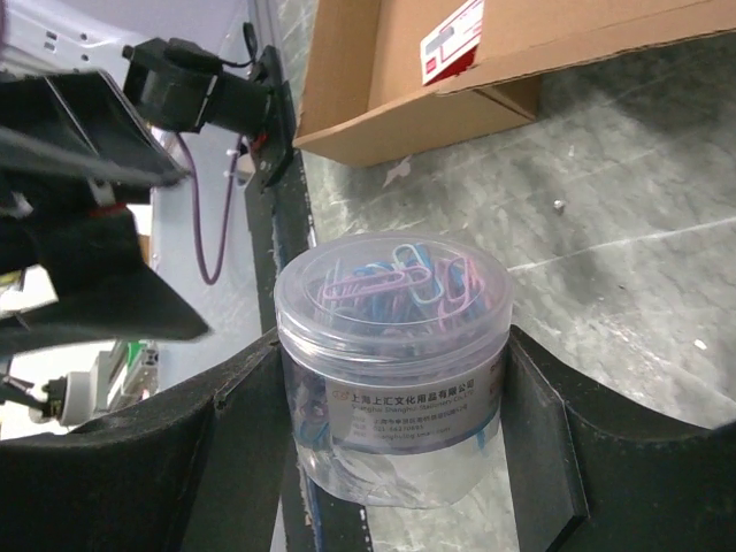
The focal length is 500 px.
- Depth comparison between point (621,90) and point (529,184): which is farther?
1: point (621,90)
2: point (529,184)
- 2
- Depth comparison between point (566,188) and point (681,427): which is farther?
1: point (566,188)
2: point (681,427)
- 1
- Depth comparison between point (214,213) and point (526,227): which is farther?
1: point (526,227)
2: point (214,213)
- 2
